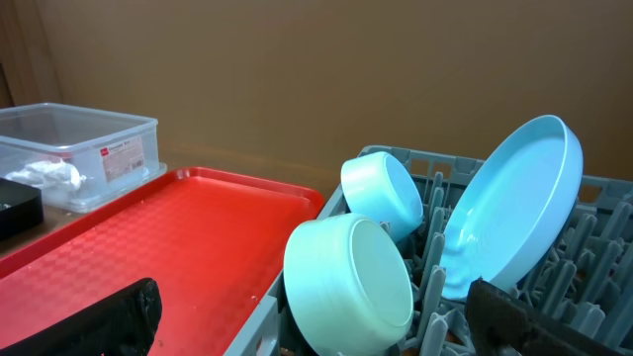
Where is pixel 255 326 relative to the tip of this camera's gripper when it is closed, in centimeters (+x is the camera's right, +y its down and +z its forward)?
(-3.5, 5.7, 10.2)

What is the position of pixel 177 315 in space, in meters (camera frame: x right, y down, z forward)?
(-0.134, 0.137, 0.314)

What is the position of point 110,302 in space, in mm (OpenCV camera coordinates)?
(-47, 29, 74)

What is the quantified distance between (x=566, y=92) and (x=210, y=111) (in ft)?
2.163

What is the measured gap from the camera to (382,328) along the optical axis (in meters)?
0.207

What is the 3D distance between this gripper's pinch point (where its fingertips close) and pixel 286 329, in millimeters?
159

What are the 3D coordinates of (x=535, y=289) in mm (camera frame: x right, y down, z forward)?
(241, 122, 344)

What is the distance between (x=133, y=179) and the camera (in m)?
0.546

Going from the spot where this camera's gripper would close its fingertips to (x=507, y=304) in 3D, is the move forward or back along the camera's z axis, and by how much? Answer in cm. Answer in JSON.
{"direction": "back", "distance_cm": 1.8}

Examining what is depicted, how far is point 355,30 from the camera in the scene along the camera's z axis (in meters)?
0.550

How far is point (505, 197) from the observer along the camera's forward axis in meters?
0.333

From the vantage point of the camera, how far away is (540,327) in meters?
0.066

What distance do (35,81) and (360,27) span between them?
870 mm

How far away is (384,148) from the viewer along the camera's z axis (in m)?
0.501

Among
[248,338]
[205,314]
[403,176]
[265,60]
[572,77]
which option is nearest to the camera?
[248,338]

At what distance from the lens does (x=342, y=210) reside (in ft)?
1.159

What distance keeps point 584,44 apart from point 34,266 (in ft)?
2.527

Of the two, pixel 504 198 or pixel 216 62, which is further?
pixel 216 62

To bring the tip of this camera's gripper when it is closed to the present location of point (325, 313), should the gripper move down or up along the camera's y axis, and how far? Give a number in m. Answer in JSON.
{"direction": "down", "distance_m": 0.054}

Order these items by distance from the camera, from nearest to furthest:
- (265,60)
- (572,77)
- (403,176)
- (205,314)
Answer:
(205,314) < (403,176) < (572,77) < (265,60)

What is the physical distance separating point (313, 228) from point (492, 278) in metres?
0.132

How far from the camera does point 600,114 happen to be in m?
0.475

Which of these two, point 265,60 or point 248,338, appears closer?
point 248,338

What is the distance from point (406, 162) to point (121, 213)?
1.444 feet

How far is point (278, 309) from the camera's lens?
0.224m

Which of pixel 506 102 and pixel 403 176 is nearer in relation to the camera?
pixel 403 176

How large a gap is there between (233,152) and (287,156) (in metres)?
0.134
